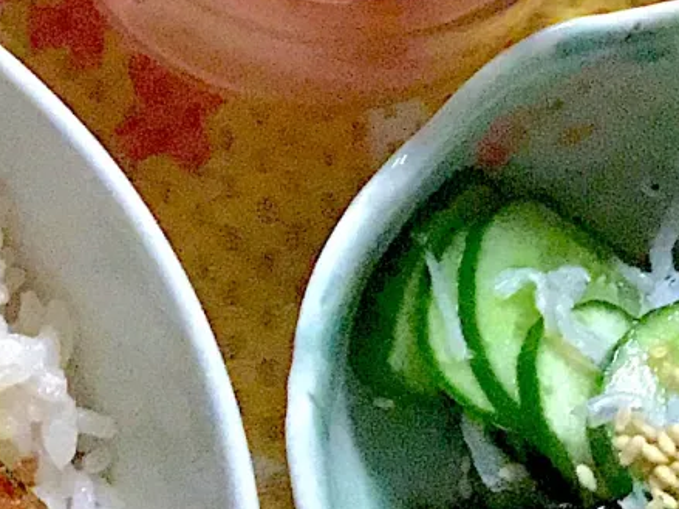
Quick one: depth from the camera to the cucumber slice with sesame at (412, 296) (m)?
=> 0.378 m.
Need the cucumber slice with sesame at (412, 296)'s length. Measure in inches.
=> 1.2 in.
